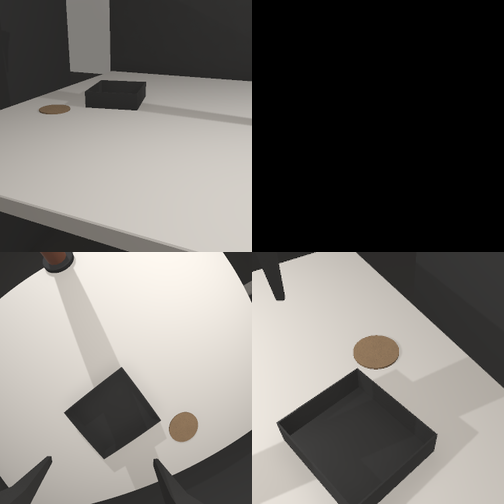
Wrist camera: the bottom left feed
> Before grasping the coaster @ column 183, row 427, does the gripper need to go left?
no
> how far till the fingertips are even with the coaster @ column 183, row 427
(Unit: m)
Something like 0.289 metres.
